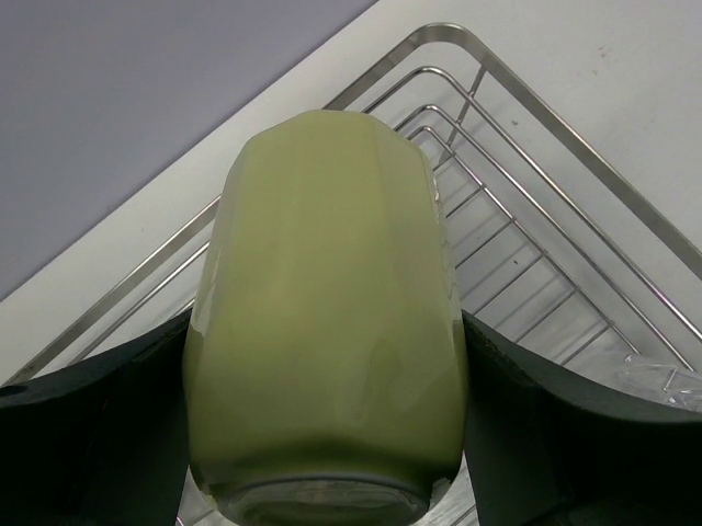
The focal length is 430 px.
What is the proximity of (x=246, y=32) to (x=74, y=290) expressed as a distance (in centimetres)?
23.8

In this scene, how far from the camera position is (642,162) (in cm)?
29.9

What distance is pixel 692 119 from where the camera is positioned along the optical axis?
0.298 meters

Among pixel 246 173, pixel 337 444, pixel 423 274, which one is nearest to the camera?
pixel 337 444

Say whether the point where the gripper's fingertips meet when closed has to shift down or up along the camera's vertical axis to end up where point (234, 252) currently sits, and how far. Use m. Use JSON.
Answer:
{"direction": "up", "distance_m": 0.021}

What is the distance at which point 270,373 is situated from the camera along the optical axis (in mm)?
89

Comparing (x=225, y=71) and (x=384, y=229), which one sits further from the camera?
(x=225, y=71)

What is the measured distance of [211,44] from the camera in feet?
0.892

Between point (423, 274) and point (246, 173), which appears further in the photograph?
point (246, 173)

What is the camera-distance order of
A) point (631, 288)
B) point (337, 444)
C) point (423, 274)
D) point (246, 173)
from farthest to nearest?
point (631, 288) > point (246, 173) > point (423, 274) > point (337, 444)

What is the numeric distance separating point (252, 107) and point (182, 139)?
6.0 centimetres

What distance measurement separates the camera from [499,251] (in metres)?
0.305

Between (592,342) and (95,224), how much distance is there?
38.6cm

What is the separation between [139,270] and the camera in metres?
0.220

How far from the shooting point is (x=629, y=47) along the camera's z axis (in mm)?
309

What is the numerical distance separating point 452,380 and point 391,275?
0.028m

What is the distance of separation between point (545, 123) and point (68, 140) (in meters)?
0.275

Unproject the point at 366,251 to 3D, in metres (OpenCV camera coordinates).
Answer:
(0.004, -0.003, 0.103)

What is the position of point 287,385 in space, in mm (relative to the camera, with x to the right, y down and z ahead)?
(-12, 24, 87)

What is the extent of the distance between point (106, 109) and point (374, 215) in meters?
0.234

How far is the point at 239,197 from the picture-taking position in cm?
12.2

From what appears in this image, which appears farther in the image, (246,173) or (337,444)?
(246,173)

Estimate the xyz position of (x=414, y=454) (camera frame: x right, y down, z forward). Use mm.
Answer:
(13, 38, 86)

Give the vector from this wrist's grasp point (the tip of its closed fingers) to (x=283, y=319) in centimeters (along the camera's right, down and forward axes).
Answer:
(-0.8, -0.6, -5.6)

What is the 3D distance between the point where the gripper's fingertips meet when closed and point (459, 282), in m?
0.178

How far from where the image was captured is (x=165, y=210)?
33.7 centimetres

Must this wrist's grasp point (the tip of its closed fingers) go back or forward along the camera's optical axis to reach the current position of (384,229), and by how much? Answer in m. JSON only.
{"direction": "back", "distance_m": 0.042}
